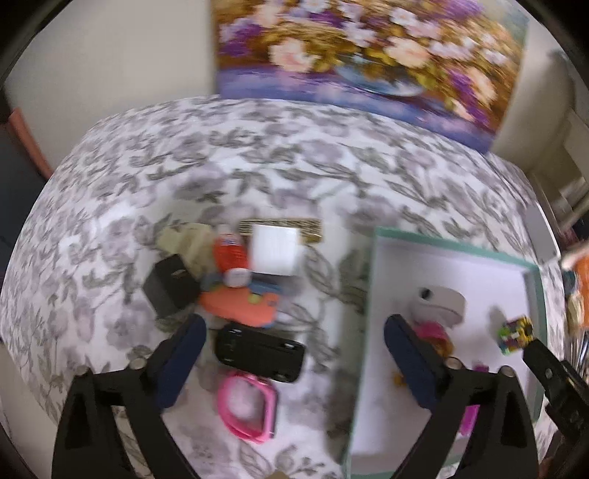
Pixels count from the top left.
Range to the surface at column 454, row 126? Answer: 313 mm
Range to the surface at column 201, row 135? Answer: 319 mm
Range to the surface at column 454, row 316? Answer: 157 mm
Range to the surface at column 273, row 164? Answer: 274 mm
